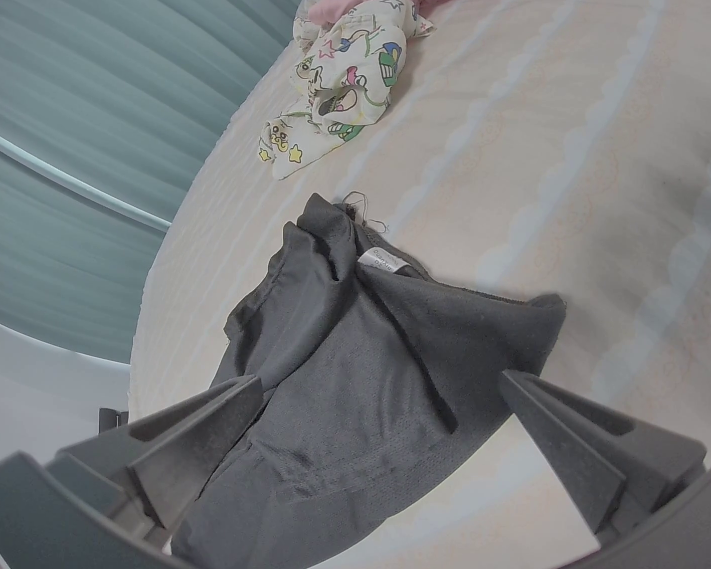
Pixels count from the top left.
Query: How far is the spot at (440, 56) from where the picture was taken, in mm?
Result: 192 mm
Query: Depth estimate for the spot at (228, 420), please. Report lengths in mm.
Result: 75 mm
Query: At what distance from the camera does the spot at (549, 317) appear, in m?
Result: 0.090 m
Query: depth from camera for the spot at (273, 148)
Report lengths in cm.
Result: 31.0 cm
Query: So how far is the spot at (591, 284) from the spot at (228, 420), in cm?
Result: 15.0 cm
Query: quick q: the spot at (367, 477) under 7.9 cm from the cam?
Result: No
